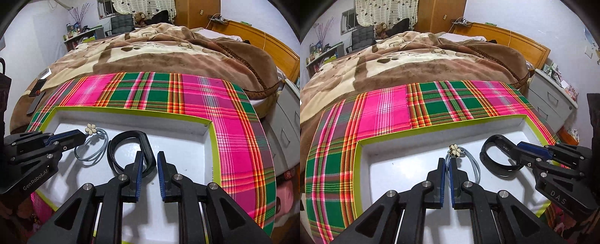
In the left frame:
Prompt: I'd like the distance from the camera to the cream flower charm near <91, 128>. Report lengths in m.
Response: About 0.155 m.

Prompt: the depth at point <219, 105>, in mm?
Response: About 191 mm.

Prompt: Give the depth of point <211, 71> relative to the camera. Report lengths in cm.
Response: About 37.0 cm.

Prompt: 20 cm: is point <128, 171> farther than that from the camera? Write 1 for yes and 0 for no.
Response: 0

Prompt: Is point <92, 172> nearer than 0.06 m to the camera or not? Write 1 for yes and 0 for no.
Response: 0

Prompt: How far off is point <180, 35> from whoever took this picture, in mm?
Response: About 786 mm.

